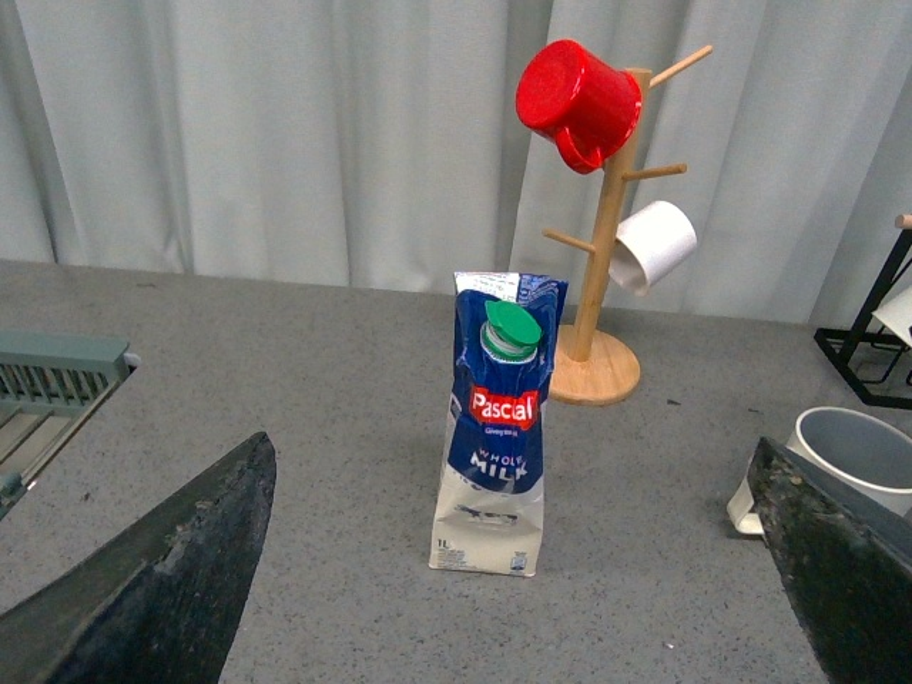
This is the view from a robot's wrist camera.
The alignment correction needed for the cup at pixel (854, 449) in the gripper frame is 287 mm right and 203 mm down.
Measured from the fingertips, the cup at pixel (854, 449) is 430 mm away.
